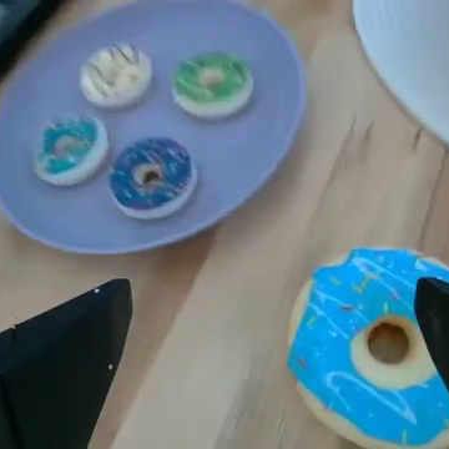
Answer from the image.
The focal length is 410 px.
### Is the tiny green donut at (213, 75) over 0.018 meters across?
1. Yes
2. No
1

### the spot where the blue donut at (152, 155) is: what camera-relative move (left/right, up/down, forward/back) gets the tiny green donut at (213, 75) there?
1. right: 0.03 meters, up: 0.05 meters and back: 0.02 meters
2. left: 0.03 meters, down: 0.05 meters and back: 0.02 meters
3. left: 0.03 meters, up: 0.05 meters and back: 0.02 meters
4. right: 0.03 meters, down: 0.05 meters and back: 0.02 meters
2

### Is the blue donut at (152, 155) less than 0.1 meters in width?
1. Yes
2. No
1

